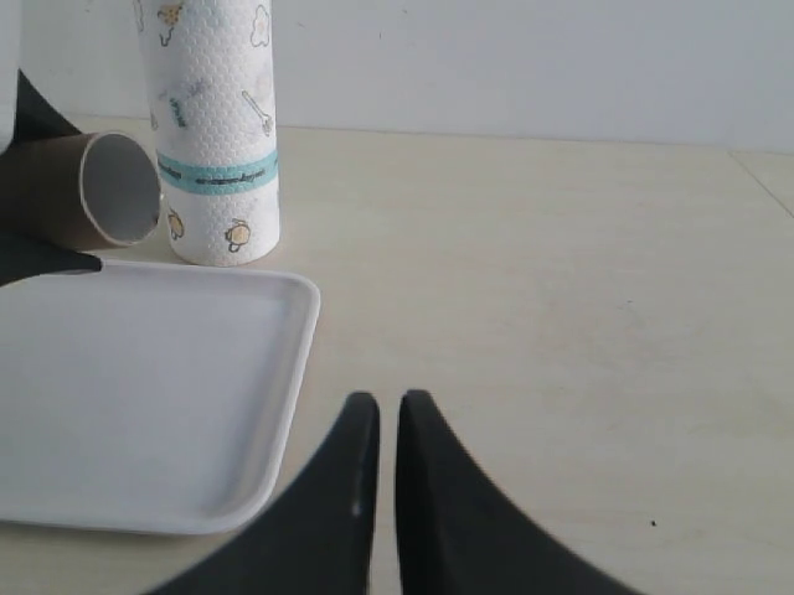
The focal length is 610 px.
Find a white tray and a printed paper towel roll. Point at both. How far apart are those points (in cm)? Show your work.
White tray: at (150, 377), depth ≈ 35.4 cm
Printed paper towel roll: at (205, 48), depth ≈ 36.3 cm
Gap across the image ≈ 19.4 cm
Depth gap = 36.3 − 35.4 = 0.9 cm
Straight-line distance = √(gap across the image² + depth gap²) = √(19.4² + 0.9²) = 19.4 cm
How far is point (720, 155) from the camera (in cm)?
65.1
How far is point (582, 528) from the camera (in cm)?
28.8
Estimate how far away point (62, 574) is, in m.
0.261
